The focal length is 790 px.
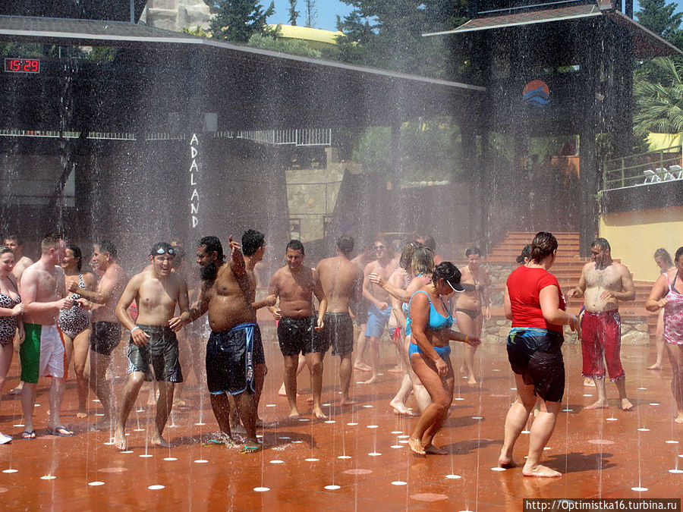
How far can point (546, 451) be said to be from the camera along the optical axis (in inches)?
241

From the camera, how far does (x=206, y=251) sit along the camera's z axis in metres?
6.37

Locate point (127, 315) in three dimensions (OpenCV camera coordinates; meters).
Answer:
(-1.73, 0.48, 6.38)

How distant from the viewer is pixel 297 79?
792 inches

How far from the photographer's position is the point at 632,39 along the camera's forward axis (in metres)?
23.2

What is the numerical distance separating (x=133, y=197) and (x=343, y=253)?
60.2 ft

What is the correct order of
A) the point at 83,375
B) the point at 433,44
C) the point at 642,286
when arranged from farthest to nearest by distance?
the point at 433,44 → the point at 642,286 → the point at 83,375

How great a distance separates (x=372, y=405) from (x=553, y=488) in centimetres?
352

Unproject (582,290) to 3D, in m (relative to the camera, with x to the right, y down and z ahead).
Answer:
(2.55, 0.37, 8.37)

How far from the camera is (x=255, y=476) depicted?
5383 mm

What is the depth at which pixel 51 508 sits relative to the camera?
464 cm

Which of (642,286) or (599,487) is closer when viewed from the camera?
(599,487)

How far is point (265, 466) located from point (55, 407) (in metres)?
2.24

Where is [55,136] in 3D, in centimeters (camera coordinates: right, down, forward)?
(-978, -409, 2702)

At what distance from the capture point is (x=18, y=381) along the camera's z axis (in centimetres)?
989

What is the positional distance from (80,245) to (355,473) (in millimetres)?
19040

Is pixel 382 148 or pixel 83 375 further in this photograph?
pixel 382 148

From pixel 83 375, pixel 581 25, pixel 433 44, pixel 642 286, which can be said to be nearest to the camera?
pixel 83 375

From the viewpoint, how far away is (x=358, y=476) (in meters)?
5.38

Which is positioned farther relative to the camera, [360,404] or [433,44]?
[433,44]

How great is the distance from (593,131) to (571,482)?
1837 cm

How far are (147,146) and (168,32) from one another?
9.35m

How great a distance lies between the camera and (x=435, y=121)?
3519 centimetres
